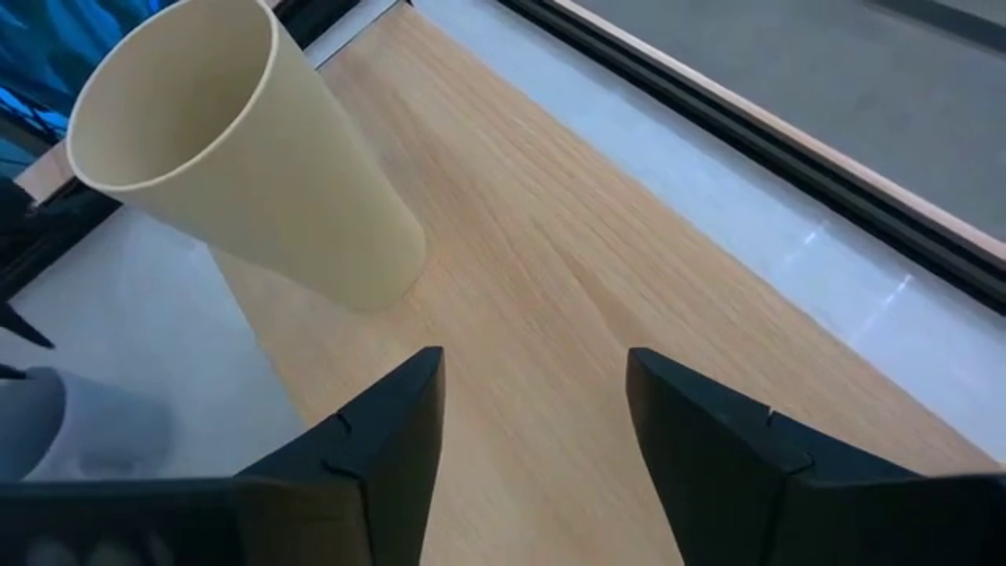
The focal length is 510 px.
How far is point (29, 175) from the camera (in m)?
0.612
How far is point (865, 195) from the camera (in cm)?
35.6
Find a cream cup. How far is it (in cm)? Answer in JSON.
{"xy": [238, 150], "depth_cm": 14.1}
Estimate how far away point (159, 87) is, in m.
0.177
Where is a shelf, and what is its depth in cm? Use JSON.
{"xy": [629, 299], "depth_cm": 22.2}
